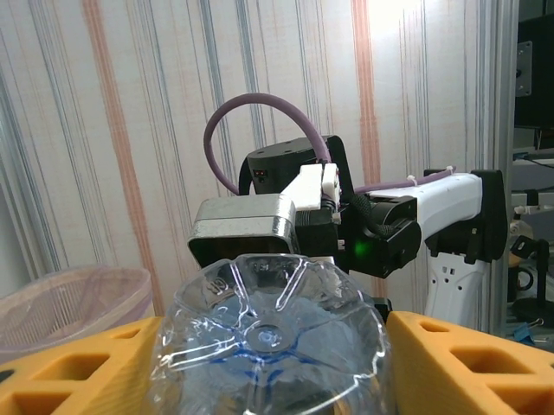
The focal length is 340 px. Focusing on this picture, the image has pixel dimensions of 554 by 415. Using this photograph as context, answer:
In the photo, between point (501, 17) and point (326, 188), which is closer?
point (326, 188)

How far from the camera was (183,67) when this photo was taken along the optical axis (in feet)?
2.238

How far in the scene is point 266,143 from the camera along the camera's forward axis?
712mm

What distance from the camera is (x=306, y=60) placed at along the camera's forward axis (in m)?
0.669

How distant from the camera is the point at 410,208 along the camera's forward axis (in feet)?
0.956

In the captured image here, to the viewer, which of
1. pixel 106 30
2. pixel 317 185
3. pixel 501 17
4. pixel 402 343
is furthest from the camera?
pixel 106 30

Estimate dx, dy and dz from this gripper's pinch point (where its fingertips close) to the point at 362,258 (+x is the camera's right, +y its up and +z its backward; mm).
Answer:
(68, -7, -170)

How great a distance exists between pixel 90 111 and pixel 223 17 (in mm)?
340

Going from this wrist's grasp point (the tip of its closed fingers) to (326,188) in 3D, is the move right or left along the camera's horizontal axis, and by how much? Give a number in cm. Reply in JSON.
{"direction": "right", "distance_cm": 2.4}

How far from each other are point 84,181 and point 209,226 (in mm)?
729

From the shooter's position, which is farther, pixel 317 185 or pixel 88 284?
pixel 88 284

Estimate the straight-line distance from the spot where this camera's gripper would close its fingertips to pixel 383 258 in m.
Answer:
0.178

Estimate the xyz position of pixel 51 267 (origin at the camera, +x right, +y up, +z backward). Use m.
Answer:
(-0.528, -0.148, -0.795)

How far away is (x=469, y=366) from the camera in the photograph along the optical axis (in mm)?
71

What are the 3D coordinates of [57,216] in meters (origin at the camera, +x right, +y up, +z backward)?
(-0.495, -0.026, -0.767)

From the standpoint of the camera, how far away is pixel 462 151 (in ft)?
2.283

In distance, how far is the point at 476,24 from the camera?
2.091 feet

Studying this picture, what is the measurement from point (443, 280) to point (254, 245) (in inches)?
16.26

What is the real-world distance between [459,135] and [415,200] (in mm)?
488

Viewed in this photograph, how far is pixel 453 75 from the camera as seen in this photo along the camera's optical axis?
66.2 cm

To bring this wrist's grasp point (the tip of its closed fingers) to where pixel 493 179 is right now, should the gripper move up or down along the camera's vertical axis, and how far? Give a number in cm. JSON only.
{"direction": "up", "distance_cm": 6.6}

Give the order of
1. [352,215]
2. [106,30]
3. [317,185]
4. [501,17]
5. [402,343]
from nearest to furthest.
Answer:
[402,343], [317,185], [352,215], [501,17], [106,30]

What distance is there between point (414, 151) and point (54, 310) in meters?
0.787

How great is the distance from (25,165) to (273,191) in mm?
764

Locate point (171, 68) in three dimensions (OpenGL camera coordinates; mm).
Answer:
(-207, 279, -684)

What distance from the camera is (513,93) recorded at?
25.06 inches

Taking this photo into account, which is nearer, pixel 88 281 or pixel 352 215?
pixel 352 215
